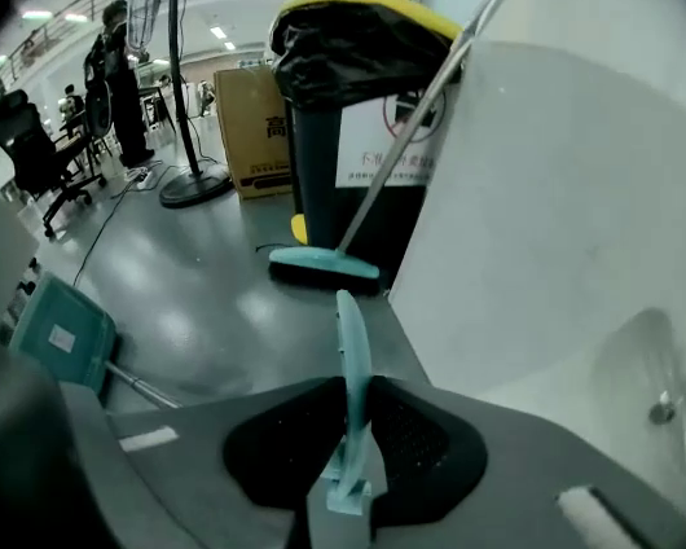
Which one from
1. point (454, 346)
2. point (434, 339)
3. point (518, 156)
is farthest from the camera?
point (434, 339)

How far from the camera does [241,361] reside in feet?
1.204

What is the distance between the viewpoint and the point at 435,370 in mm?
329

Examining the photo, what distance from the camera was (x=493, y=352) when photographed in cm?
20.0

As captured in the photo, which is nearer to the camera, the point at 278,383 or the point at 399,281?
the point at 278,383

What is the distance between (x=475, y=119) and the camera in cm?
16.1

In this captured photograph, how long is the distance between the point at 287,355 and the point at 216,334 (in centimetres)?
17.7

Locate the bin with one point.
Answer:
(324, 139)

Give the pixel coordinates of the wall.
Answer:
(555, 153)

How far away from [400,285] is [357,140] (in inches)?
11.39

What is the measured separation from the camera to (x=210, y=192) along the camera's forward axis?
29.53 inches

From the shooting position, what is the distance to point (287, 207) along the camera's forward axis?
71.7 cm

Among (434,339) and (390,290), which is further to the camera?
(390,290)

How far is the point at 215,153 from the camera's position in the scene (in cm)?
126.2

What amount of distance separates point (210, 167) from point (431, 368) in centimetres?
124.4

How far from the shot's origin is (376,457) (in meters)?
0.267

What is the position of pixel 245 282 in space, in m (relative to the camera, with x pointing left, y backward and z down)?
(0.257, -0.492, 0.020)

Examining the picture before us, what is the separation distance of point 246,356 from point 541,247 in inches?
19.77

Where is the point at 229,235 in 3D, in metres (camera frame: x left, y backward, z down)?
(0.379, -0.611, -0.133)
